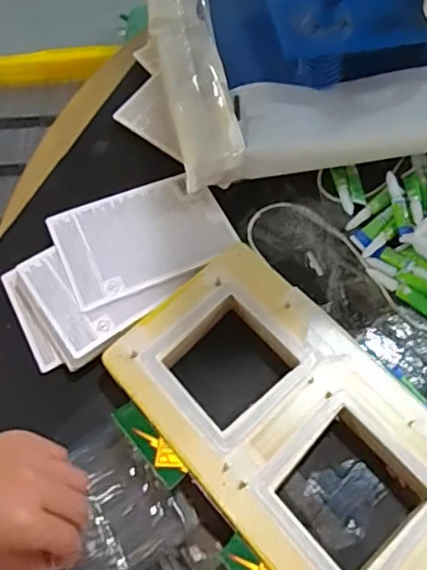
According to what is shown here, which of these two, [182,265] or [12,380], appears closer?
[182,265]

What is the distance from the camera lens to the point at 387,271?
554mm

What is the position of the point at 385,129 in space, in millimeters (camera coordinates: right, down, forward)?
(176, -159, 548)

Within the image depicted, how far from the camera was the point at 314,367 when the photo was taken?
0.491 metres

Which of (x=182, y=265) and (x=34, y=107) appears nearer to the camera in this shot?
(x=182, y=265)

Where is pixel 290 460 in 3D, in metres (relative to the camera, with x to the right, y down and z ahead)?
(0.060, 0.131, 0.463)

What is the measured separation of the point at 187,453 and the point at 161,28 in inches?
18.57

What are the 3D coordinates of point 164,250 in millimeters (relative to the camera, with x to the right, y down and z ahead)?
(-48, -36, 563)

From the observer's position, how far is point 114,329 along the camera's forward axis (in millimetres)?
525

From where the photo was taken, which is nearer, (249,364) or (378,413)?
(378,413)

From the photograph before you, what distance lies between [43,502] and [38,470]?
0.064ft

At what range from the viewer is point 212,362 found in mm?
536

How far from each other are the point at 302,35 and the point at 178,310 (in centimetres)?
29.3

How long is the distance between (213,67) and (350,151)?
0.550 ft

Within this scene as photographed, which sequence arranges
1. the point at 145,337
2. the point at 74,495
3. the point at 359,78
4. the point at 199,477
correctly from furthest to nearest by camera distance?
the point at 359,78, the point at 145,337, the point at 199,477, the point at 74,495

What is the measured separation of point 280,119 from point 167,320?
0.229 meters

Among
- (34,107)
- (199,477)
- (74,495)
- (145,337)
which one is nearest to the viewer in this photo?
(74,495)

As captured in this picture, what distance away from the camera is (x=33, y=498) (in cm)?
38.6

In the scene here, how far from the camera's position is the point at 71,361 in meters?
0.524

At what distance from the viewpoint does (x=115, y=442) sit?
49.9 centimetres

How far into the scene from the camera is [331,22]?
508mm

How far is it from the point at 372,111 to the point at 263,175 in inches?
5.07

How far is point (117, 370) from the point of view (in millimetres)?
500
